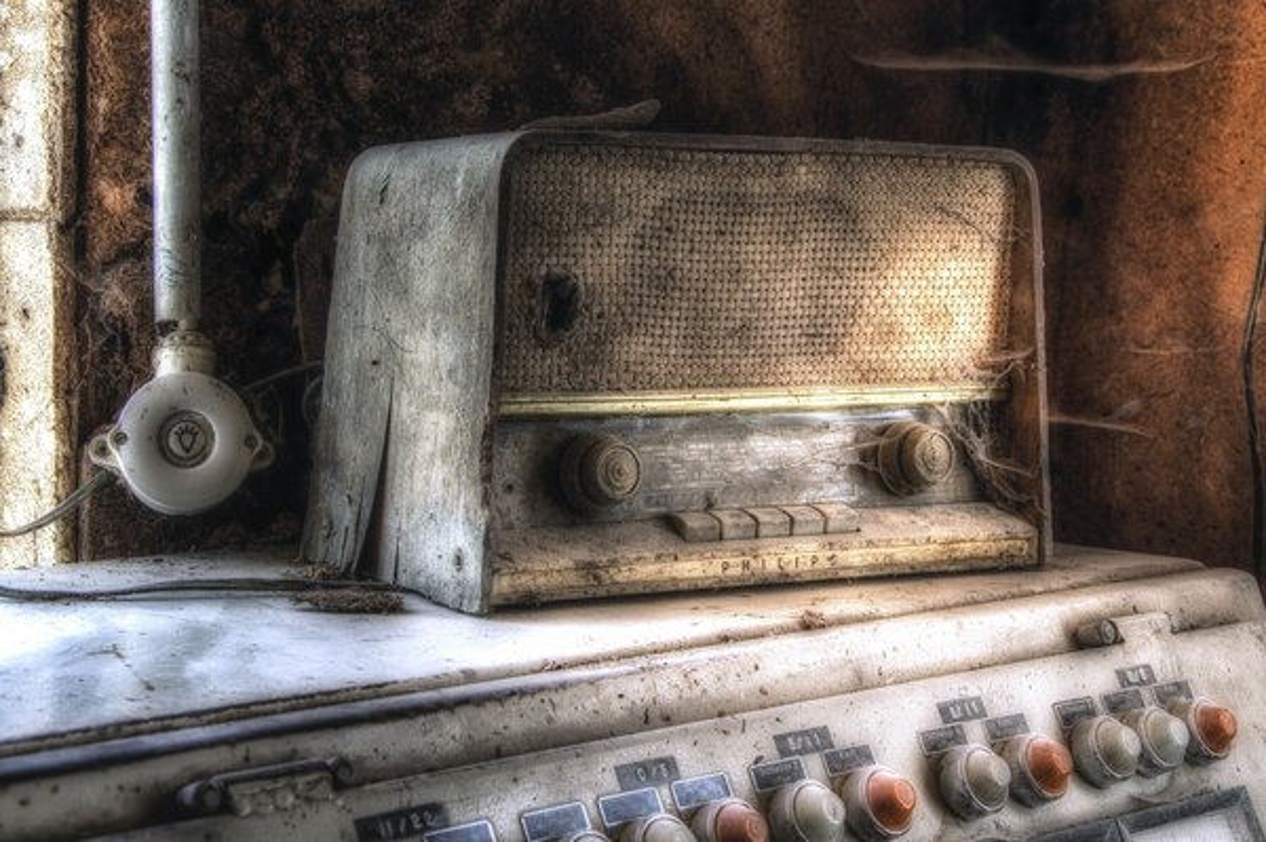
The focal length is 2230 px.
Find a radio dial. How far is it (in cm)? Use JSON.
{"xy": [600, 473], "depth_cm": 107.8}
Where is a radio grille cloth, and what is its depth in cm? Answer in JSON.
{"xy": [758, 269], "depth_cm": 112.8}
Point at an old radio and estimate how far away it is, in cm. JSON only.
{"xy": [678, 366], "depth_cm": 112.0}
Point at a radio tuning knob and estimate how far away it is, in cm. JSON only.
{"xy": [914, 456], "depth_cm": 116.2}
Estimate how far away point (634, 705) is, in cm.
96.1
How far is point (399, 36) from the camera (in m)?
1.247
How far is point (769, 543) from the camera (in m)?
1.118
